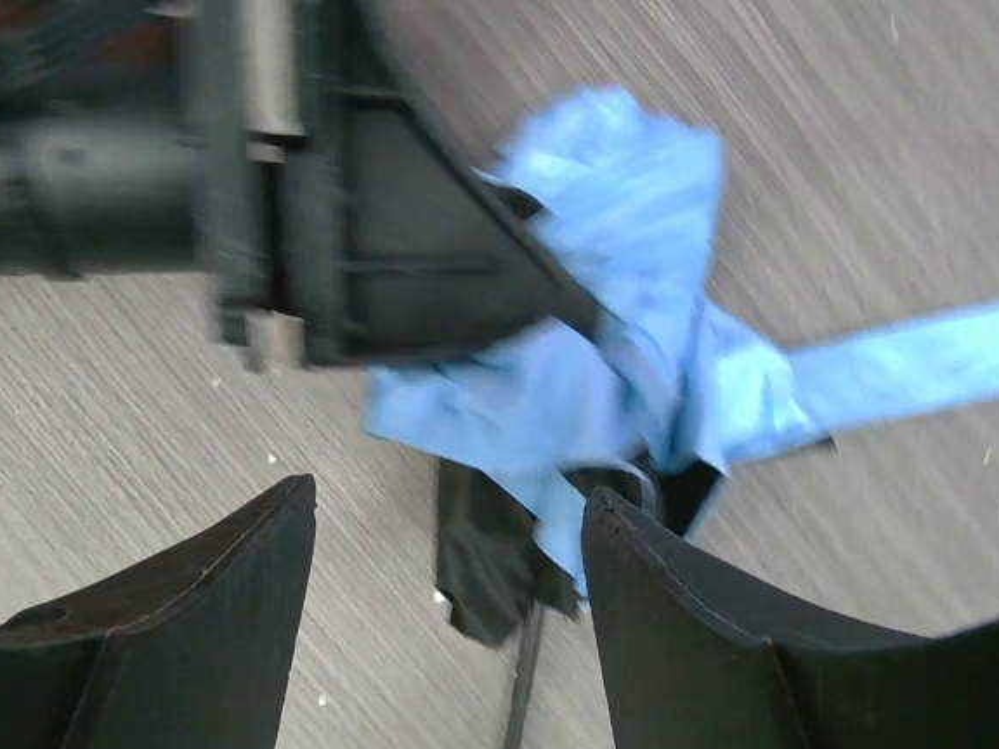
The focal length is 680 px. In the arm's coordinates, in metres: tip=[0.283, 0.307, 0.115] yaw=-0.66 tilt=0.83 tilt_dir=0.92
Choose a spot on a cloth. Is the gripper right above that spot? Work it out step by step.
Cloth: at (680, 382)
Going straight down, the gripper lands at: (449, 463)
Offset right in the picture ≈ 0.070 m
Offset up in the picture ≈ 0.026 m
Picture right, in the arm's axes = (cos(yaw), sin(yaw)) = (cos(-0.66), sin(-0.66)) = (0.790, -0.613)
Picture up, in the arm's axes = (-sin(yaw), cos(yaw)) = (0.613, 0.790)
Move = offset right × picture right + offset up × picture up = 0.070 × (0.790, -0.613) + 0.026 × (0.613, 0.790) = (0.071, -0.022) m
New position = tip + move = (0.283, 0.307) + (0.071, -0.022) = (0.354, 0.285) m
Distance to move = √(0.071² + (-0.022)²) = 0.074 m
Lined up (within 0.02 m)? 0.074 ≥ 0.02, so no
